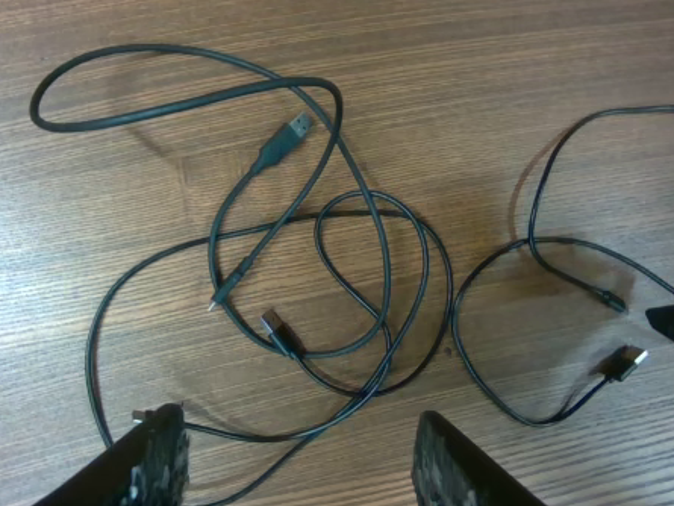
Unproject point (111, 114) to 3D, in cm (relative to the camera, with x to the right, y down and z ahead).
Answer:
(-14.2, -8.7, 30.0)

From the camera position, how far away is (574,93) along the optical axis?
1.176 feet

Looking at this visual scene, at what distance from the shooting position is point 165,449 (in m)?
0.080

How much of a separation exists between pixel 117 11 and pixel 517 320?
33.2 cm

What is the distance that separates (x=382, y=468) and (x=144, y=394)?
16.0 centimetres

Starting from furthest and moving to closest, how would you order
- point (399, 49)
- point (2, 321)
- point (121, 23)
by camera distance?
point (399, 49) > point (121, 23) > point (2, 321)

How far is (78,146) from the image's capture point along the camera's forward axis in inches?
11.65

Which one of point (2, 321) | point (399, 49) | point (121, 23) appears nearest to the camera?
point (2, 321)

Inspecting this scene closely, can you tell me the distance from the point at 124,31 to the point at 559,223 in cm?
31.7

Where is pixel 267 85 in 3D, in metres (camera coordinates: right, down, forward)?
(-0.045, -0.108, 0.316)

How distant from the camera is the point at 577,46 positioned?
14.20 inches

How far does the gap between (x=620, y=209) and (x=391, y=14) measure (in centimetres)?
21.2

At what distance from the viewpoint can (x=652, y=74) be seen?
0.370 m

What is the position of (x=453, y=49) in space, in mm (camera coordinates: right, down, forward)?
(80, -140, 343)

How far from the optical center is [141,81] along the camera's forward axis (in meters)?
0.305

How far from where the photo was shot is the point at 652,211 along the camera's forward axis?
36.5 centimetres

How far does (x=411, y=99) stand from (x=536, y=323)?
0.176 meters

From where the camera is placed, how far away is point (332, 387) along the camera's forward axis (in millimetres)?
315

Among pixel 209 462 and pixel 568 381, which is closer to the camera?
pixel 209 462

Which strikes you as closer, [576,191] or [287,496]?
[287,496]

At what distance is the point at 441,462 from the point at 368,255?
0.250 m

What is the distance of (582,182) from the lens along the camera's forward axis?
356mm

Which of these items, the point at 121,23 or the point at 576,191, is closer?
the point at 121,23
